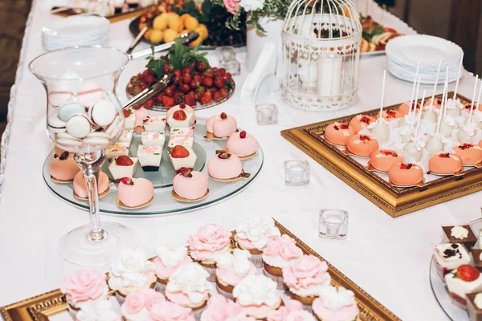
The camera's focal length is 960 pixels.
How much does the glass cake stand near (165,180) measure along its longest side?
Options: 16 centimeters | 31 centimeters
31 centimeters

Length of the tall glass vase (longest side)?
Options: 28 centimeters | 50 centimeters | 87 centimeters
28 centimeters

Say which is nearer to the lens: the gold picture frame tray near (373,180) or the tall glass vase.
Options: the tall glass vase | the gold picture frame tray
the tall glass vase

Before I do anything, I need to know how wide the cupcake near (209,246) is.
Options: 16 centimeters | 7 centimeters | 3 centimeters
7 centimeters

Which one is more distant from the lens: the cupcake near (209,246) or the cake pop stick near (382,95)?
Options: the cupcake | the cake pop stick
the cake pop stick

